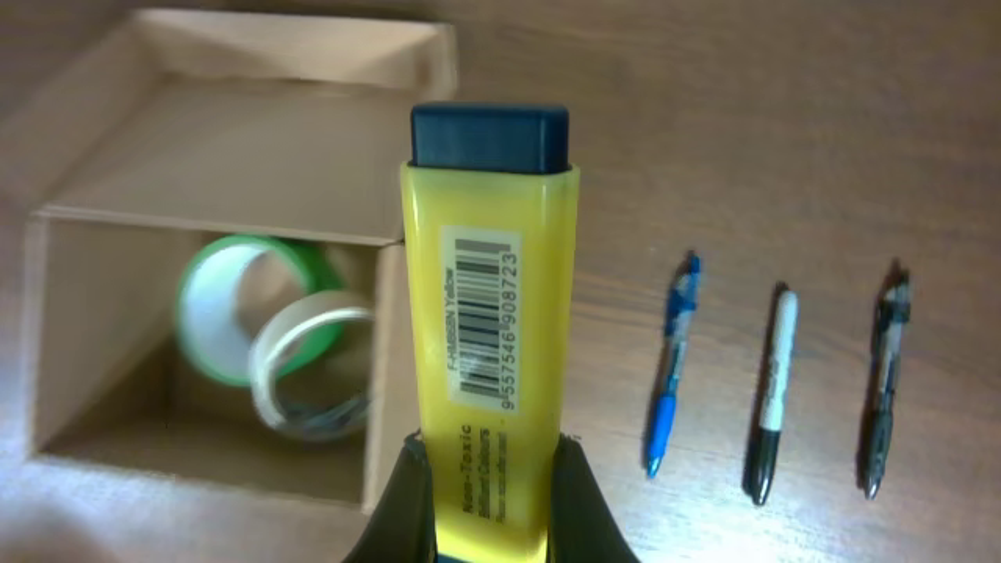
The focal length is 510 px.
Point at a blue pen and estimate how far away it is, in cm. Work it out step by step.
Location: (682, 291)
Edge pixels: (653, 476), (689, 255)
Size in the image = sqrt((689 - 653)**2 + (476 - 255)**2) = 224 px
Real size ~ 14.4 cm
Depth = focal length * real size / size in the image = 510 * 14.4 / 224 = 32.8 cm
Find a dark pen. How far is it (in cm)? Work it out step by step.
Location: (895, 305)
Edge pixels: (873, 498), (896, 284)
Size in the image = sqrt((896 - 873)**2 + (498 - 284)**2) = 215 px
Real size ~ 13.5 cm
Depth = focal length * real size / size in the image = 510 * 13.5 / 215 = 32.0 cm
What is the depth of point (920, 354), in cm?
31.4
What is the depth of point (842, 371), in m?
0.32
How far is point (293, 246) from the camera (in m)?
0.30
